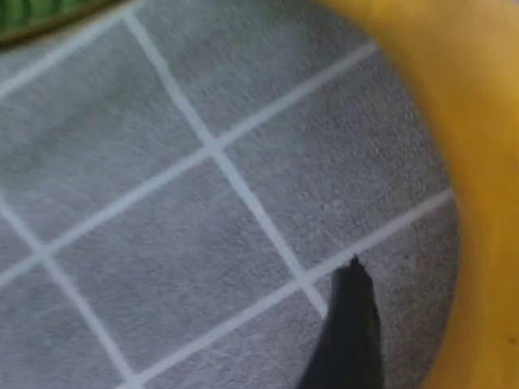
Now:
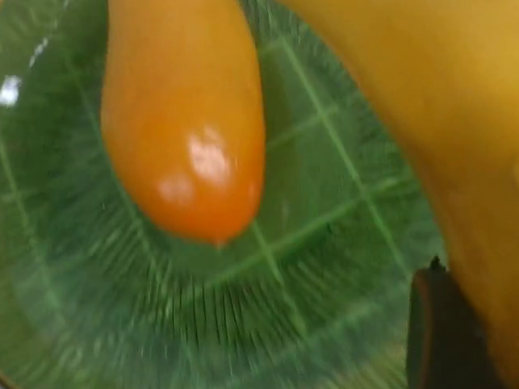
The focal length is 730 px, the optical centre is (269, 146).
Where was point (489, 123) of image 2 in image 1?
moved
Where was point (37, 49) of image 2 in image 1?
out of view
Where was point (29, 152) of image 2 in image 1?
out of view
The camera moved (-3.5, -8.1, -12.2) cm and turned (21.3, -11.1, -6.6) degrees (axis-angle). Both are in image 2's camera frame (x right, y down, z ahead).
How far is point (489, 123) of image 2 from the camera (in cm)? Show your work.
In image 1: it moved, so can't triangulate
Depth ~ 8.7 cm
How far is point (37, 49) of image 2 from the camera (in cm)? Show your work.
In image 1: out of view, so can't triangulate
Depth ~ 33.2 cm
